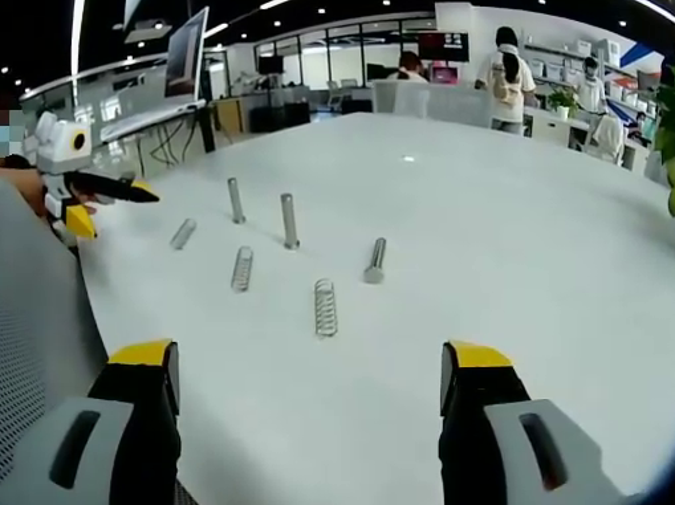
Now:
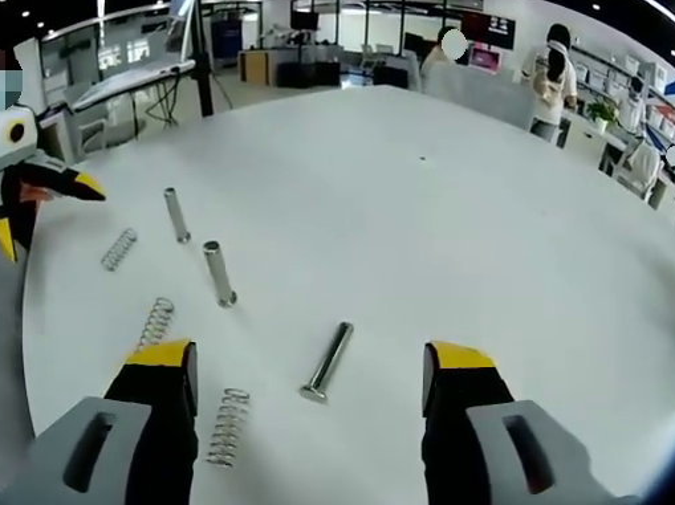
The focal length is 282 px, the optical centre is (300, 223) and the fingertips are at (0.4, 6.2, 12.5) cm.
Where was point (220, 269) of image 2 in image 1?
[291, 217]
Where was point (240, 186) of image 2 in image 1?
[269, 189]
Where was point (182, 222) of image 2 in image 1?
[239, 206]
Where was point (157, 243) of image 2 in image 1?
[215, 226]
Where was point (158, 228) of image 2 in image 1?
[213, 217]
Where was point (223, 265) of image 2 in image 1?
[293, 215]
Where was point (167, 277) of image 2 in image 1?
[237, 243]
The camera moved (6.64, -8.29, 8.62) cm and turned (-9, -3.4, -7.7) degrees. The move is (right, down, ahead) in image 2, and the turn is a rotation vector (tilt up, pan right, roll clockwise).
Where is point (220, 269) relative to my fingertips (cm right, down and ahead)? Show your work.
Match in image 1: (291, 217)
Lens distortion: small
With the camera's turn undone = (291, 217) rotated by (9, 3.4, 7.7) degrees = (312, 172)
Disparity in y = 172 - 269 = -97 px
Pixels from centre = 172 - 223 = -51 px
Depth = (focal length * move down - pixels from centre * move ahead) / disparity = (282 * (-8.29) - (-51) * 8.62) / (-97) = (-2337.78 - (-439.62)) / (-97) = -1898.16 / (-97) = 19.6 cm
Right of the camera ≈ -5.8 cm
Down from the camera ≈ 3.4 cm
From the fingertips = (right, down, depth) - fingertips = (-5.8, 3.4, 19.6) - (0.4, 6.2, 12.5) = (-6.2, -2.8, 7.1) cm
Is that point where the fingertips would close? no
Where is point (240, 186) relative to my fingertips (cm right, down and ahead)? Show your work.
Match in image 1: (269, 189)
Lens distortion: small
With the camera's turn undone = (269, 189) rotated by (9, 3.4, 7.7) degrees = (293, 140)
Disparity in x = 293 - 240 = 53 px
Pixels from centre = 293 - 300 = -7 px
Depth = (focal length * move right - pixels from centre * move ahead) / disparity = (282 * 6.64 - (-7) * 8.62) / 53 = (1872.48 - (-60.34)) / 53 = 1932.82 / 53 = 36.5 cm
Right of the camera ≈ -7.9 cm
Down from the camera ≈ -4.9 cm
From the fingertips = (right, down, depth) - fingertips = (-7.9, -4.9, 36.5) - (0.4, 6.2, 12.5) = (-8.3, -11.1, 24.0) cm
Is that point where the fingertips would close? no
